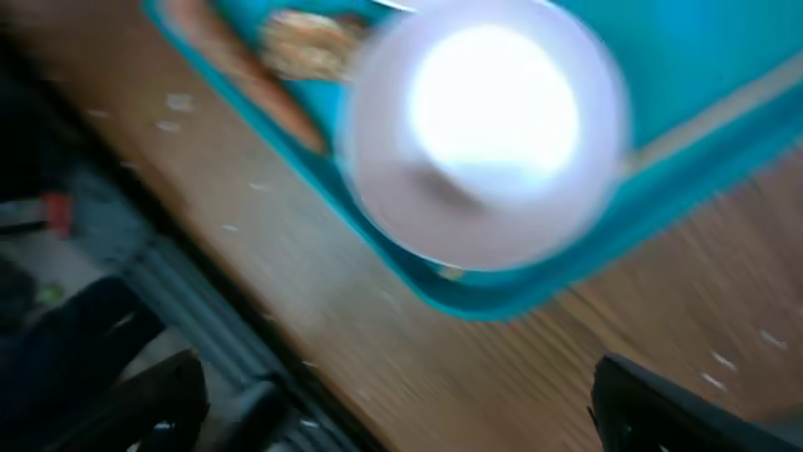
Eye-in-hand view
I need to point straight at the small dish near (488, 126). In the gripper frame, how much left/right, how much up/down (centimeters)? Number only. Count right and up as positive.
(4.6, 3.0)
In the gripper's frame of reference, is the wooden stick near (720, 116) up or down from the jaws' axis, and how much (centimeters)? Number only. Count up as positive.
4.0
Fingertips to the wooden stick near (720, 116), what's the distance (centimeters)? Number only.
19.2
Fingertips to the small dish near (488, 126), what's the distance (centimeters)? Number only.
15.2
